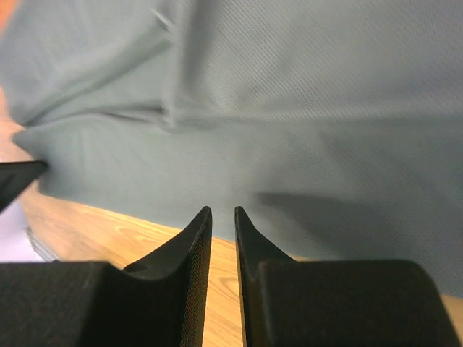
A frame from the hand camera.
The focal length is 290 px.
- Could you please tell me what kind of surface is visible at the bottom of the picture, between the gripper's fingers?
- A light wooden surface
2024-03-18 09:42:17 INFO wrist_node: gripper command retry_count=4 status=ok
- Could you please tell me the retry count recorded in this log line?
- The recorded retry count is 4.
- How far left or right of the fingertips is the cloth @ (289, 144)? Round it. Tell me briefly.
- 0.03m to the right.
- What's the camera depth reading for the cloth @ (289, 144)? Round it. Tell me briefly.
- It's 0.14m away.
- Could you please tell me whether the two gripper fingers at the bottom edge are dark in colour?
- Yes, they are dark.
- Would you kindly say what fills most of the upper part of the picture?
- It is a grey-green piece of fabric with some folds in it.
